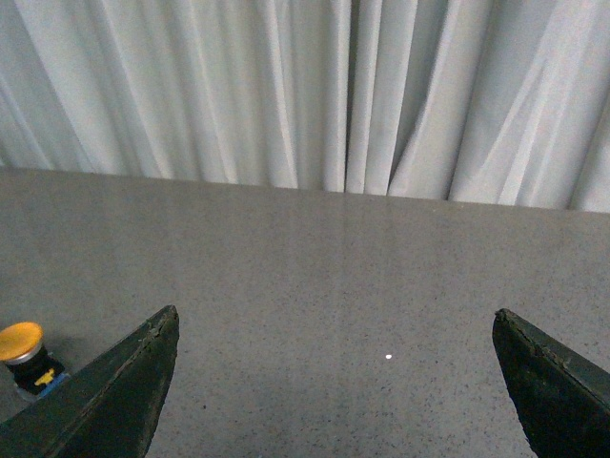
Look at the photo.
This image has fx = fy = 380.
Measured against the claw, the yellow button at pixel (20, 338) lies left.
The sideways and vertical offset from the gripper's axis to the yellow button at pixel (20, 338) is 24.5 cm left and 16.2 cm down.
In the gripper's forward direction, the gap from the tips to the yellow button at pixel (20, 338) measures 15.0 cm.
